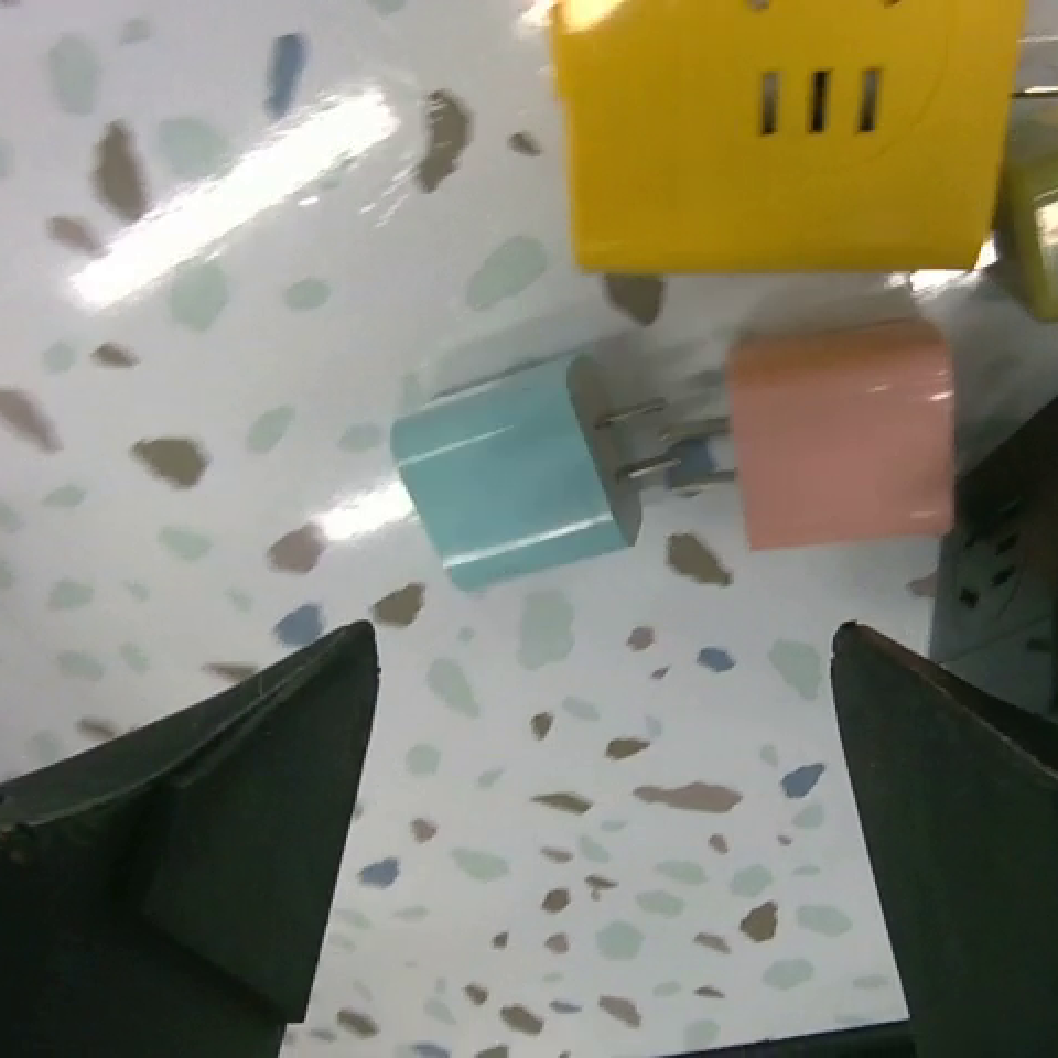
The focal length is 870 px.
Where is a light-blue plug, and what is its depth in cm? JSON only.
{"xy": [512, 470], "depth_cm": 17.9}
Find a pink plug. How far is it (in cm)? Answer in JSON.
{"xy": [840, 430], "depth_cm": 16.6}
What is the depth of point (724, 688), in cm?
23.6
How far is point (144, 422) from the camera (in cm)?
21.8
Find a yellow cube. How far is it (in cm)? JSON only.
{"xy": [787, 122], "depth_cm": 11.3}
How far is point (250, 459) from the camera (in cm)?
22.0
